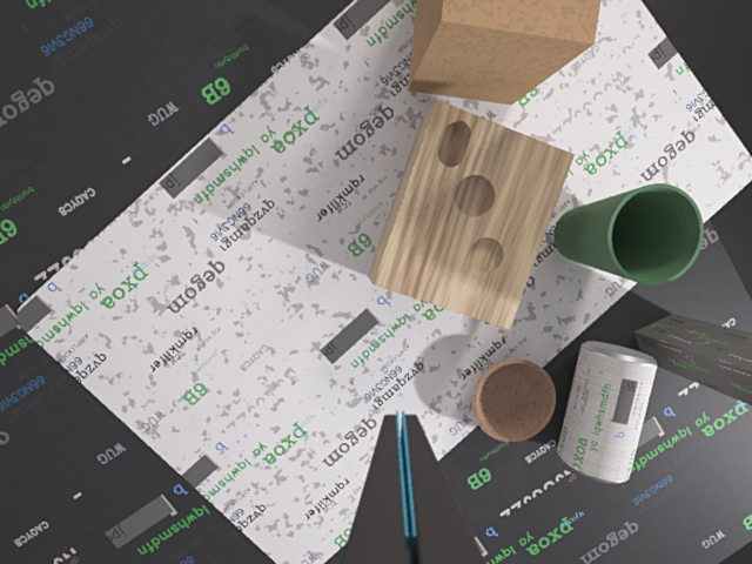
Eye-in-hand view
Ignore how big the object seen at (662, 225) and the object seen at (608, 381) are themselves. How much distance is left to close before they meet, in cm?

7

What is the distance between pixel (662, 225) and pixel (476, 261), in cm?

16

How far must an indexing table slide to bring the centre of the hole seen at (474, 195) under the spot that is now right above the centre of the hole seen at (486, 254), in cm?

5

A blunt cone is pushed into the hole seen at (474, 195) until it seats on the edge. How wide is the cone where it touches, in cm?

3

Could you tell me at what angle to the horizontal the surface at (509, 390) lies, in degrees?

0

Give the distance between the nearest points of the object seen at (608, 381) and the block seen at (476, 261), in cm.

10

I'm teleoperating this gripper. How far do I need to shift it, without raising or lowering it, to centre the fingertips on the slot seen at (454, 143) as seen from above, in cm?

15

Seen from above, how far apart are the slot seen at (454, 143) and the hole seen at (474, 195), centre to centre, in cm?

5

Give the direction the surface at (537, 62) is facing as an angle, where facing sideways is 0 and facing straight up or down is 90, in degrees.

0

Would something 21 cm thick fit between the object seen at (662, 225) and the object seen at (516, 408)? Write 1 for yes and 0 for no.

0

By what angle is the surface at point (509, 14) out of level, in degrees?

0

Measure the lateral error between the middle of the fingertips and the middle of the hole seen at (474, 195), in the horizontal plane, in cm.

13

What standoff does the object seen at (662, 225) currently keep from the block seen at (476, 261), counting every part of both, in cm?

3

